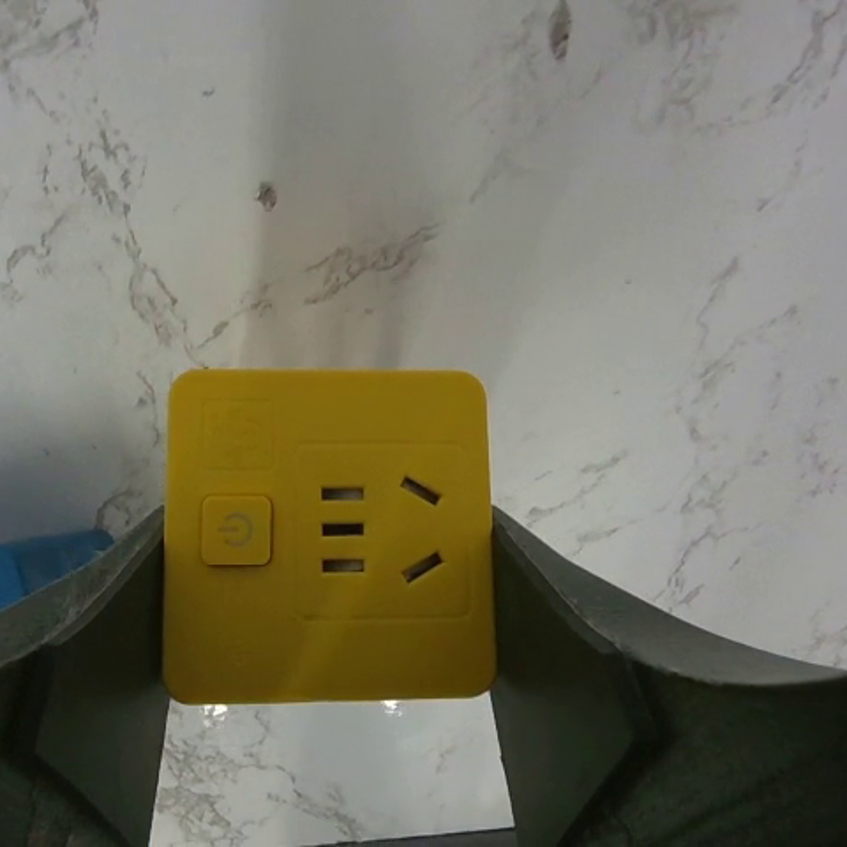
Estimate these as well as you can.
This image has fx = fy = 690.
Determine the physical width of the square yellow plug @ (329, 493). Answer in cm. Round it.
6 cm.

